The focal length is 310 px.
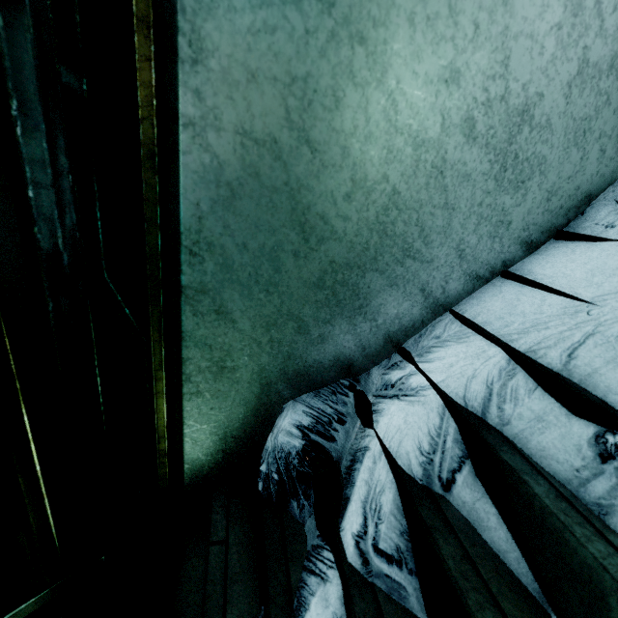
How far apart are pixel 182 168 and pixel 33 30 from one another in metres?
0.30

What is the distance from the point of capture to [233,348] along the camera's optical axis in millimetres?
950

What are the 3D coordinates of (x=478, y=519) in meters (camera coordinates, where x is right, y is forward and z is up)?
(0.36, 0.66, -0.45)

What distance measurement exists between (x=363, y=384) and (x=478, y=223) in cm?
63

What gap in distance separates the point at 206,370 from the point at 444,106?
99cm

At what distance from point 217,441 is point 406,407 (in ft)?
2.15

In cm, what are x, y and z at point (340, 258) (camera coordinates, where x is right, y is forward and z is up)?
(9, 91, 15)

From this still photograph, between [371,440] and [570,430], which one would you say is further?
[371,440]

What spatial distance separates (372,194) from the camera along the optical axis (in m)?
0.85

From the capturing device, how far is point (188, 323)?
2.92ft

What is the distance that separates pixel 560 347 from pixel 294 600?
89 cm

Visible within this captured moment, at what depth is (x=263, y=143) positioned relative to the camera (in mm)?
749

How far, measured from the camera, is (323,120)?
0.76 metres

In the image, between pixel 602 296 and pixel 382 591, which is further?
pixel 602 296

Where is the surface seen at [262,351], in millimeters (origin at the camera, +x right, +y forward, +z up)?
(-148, 975, -132)

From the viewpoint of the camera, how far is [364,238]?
0.90 meters

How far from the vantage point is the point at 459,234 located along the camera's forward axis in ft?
3.12

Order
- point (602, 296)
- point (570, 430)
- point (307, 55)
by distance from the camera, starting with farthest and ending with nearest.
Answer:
1. point (602, 296)
2. point (307, 55)
3. point (570, 430)

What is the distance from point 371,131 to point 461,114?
0.25m

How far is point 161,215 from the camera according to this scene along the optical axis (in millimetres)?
767

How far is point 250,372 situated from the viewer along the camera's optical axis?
997 millimetres

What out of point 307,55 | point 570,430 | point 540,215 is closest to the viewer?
point 570,430

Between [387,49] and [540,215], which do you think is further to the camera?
[540,215]
